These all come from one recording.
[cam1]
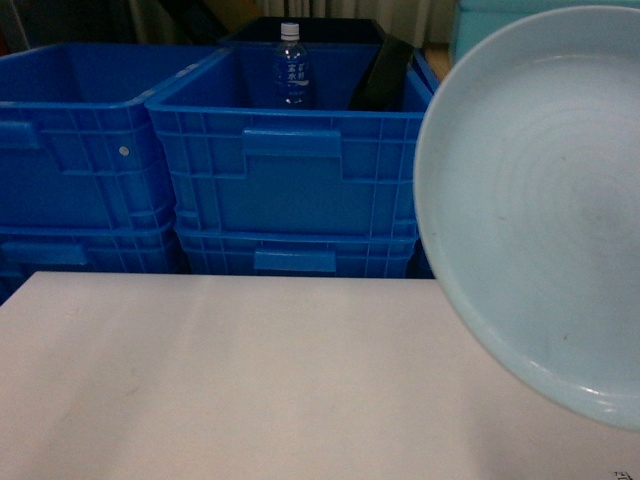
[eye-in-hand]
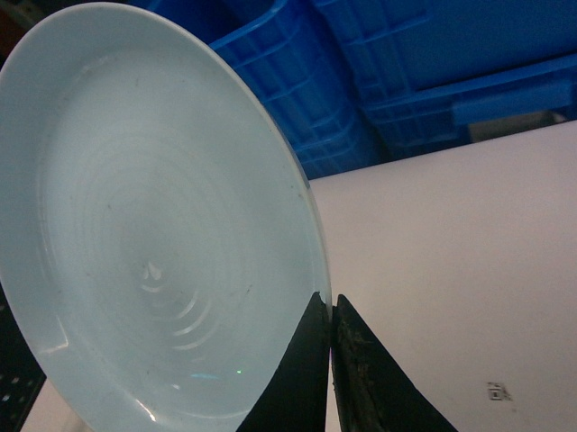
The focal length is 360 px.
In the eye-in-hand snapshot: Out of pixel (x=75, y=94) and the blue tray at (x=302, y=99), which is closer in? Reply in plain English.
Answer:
Pixel (x=75, y=94) is nearer.
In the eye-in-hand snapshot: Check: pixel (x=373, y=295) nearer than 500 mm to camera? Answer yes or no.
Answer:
yes
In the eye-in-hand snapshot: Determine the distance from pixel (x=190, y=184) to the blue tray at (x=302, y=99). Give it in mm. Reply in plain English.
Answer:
Estimated: 292 mm.
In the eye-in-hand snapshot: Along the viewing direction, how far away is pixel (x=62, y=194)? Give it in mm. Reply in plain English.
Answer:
163 mm, roughly.
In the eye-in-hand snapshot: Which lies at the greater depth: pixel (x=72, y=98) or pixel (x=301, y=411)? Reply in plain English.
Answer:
Pixel (x=72, y=98) lies farther out.
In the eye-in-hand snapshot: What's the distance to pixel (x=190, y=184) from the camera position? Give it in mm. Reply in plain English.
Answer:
Somewhere near 127 mm.
